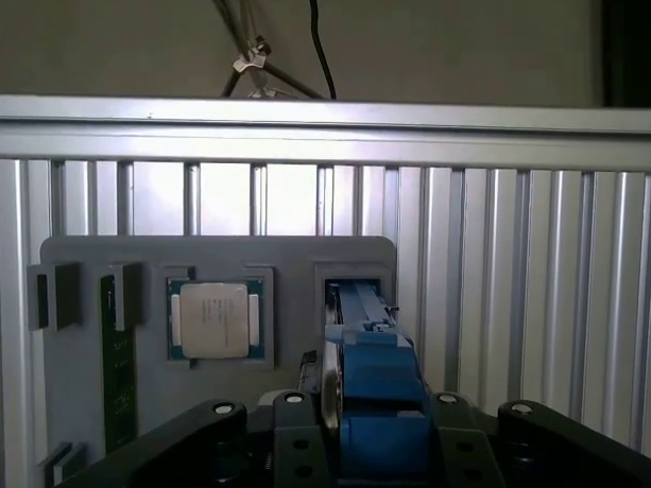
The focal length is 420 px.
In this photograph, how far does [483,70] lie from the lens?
3.645ft

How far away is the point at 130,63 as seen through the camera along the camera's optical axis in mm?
1103

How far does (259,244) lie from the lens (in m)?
0.245

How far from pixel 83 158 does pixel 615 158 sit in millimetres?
326

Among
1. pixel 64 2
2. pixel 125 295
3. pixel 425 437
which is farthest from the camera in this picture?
pixel 64 2

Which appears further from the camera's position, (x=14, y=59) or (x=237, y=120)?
(x=14, y=59)

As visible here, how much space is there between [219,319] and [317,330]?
0.056 meters

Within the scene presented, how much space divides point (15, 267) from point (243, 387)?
15.4cm

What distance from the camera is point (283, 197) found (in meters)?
0.252

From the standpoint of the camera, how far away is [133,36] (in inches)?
43.43

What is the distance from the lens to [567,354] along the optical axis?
260mm

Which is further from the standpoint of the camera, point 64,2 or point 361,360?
point 64,2

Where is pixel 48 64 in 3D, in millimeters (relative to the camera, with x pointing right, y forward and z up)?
(-736, 1104, 478)

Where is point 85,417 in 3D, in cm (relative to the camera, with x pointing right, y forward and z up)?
(-14.1, 24.4, -10.2)

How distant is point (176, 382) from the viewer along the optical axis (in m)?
0.245

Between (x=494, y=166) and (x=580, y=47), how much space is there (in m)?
1.143

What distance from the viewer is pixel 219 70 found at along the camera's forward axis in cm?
110.4
